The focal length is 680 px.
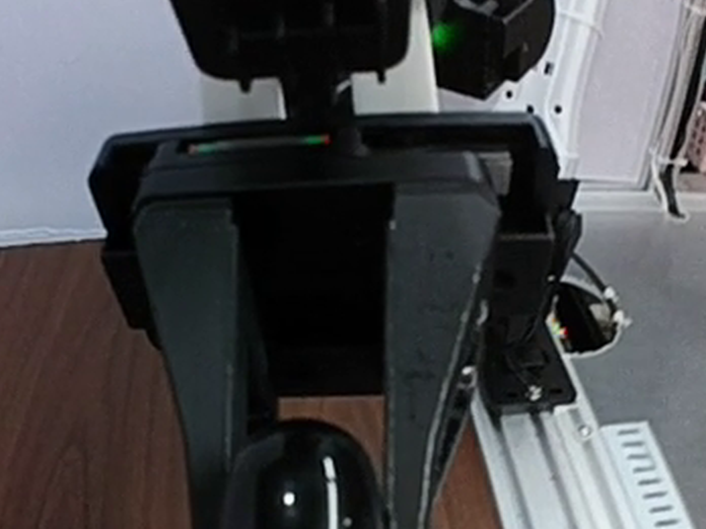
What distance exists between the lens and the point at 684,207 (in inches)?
27.65

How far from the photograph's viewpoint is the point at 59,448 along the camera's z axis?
42.8 cm

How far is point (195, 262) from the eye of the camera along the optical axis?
120 mm

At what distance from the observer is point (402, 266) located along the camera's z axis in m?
0.118

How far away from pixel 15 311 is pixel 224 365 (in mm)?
512

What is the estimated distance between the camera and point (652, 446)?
0.441 m

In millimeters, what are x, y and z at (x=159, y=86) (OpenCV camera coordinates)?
(-179, -170, 610)

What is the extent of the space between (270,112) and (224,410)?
85 millimetres

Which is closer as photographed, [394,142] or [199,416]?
[199,416]

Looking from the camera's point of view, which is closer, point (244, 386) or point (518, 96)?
point (244, 386)

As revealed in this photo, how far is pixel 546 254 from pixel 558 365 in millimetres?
362

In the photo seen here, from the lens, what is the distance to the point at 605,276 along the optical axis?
1.957 ft

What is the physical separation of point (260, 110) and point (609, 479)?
0.366 m

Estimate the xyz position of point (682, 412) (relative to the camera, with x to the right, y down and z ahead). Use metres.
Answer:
(0.250, 0.106, 0.467)

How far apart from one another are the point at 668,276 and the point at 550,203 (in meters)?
0.518

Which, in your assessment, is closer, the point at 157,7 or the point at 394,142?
the point at 394,142

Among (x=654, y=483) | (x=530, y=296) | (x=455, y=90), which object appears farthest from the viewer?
(x=654, y=483)

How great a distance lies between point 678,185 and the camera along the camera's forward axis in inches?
28.94

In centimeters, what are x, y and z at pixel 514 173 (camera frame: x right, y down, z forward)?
(3.5, -2.0, 14.5)

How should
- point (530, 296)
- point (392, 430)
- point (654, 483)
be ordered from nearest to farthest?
point (392, 430) → point (530, 296) → point (654, 483)

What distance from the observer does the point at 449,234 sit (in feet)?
0.396

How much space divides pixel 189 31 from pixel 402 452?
0.249 ft

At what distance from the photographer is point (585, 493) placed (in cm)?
41.0
